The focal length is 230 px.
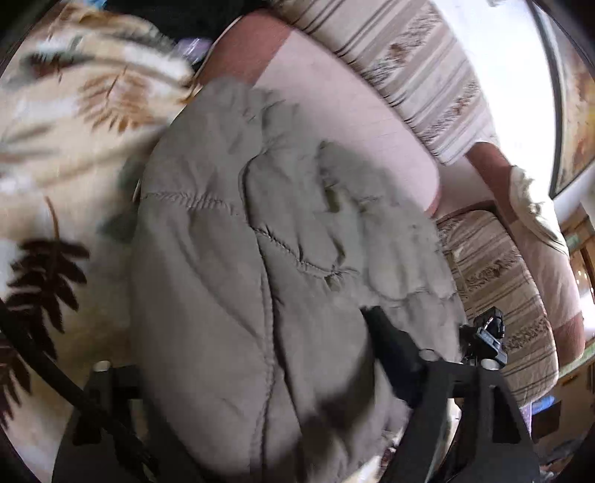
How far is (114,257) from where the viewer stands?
0.120 metres

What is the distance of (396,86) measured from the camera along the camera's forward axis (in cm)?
39.0

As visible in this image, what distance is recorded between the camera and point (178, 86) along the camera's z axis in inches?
9.45

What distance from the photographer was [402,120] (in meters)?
0.482

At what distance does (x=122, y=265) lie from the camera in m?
0.123

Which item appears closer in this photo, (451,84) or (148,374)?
(148,374)

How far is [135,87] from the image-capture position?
0.586ft

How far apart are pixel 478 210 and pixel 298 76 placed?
2.558 ft

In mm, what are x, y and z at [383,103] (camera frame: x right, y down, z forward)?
(206, -341, 429)

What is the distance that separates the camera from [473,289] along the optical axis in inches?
23.46

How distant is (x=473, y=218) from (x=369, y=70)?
0.640 metres

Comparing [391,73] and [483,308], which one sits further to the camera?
[483,308]

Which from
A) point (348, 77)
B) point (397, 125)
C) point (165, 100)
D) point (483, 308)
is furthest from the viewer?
point (483, 308)

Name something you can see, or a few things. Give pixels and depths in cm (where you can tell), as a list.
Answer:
- pink couch seat [353,112]: 39.3 cm
- large grey-brown padded garment [260,260]

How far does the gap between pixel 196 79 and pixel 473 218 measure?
0.925 metres

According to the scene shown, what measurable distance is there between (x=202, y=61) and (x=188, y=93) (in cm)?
12.1

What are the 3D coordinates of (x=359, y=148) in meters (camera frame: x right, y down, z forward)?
(0.137, -0.216, 0.448)

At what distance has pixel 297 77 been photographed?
319 millimetres
